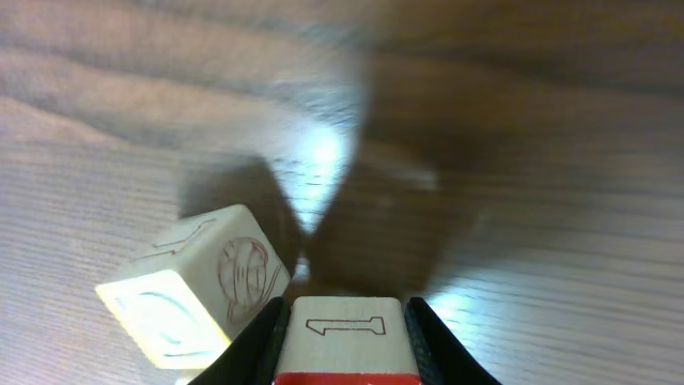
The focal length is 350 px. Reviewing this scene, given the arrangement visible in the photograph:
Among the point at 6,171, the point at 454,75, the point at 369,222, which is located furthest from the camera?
the point at 6,171

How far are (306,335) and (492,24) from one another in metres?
0.07

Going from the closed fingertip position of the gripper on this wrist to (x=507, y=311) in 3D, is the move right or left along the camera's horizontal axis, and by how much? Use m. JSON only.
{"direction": "right", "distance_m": 0.043}

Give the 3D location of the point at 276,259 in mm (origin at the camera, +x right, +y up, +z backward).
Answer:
(-20, -19, -101)

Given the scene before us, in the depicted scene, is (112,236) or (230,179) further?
(112,236)

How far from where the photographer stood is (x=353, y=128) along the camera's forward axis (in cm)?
7.8

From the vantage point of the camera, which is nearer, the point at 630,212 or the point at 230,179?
the point at 630,212

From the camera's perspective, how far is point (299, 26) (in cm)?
7.1

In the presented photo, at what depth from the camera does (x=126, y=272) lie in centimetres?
8.8

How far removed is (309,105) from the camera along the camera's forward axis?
0.08 metres

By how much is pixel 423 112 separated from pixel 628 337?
0.246ft

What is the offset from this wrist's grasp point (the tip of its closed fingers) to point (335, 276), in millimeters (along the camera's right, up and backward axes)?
(-2, 10, -5)

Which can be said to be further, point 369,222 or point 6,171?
point 6,171

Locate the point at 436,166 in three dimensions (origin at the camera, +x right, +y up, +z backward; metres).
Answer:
(0.020, 0.006, -0.077)

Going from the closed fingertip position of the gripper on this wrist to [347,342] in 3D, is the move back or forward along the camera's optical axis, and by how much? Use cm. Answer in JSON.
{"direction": "back", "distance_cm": 2.0}

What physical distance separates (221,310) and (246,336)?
1.7 centimetres

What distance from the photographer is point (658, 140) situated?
0.207 ft

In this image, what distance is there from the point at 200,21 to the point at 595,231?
0.10 m

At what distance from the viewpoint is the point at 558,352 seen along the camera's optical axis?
9.2 centimetres

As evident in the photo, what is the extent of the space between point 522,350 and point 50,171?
154 mm

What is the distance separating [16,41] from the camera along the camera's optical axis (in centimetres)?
9.1

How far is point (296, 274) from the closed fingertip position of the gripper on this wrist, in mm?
19

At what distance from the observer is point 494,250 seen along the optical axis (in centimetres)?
8.3

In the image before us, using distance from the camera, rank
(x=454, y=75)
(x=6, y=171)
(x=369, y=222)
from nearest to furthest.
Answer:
(x=454, y=75)
(x=369, y=222)
(x=6, y=171)

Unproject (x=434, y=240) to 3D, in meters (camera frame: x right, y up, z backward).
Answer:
(0.022, -0.012, -0.086)

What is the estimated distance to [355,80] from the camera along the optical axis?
0.239 ft

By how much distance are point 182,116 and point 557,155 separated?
0.286 ft
